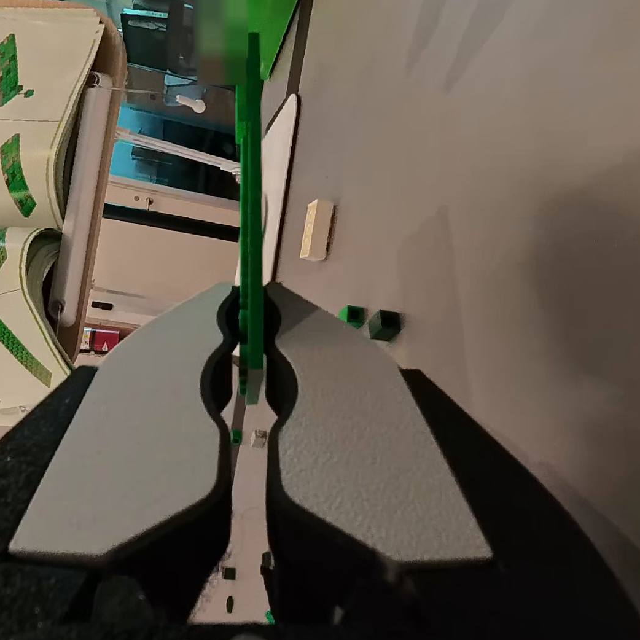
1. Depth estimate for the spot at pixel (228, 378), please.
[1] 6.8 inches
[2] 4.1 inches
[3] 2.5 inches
2
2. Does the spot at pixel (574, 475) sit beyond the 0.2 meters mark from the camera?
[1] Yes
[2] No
2
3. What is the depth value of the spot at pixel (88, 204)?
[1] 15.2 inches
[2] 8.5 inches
1
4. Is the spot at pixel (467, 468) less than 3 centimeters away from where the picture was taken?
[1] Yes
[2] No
2
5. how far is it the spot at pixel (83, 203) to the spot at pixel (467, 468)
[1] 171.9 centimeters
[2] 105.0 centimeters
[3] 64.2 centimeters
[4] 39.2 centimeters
4
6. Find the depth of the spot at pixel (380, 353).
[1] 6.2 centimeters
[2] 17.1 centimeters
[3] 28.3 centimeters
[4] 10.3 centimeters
4
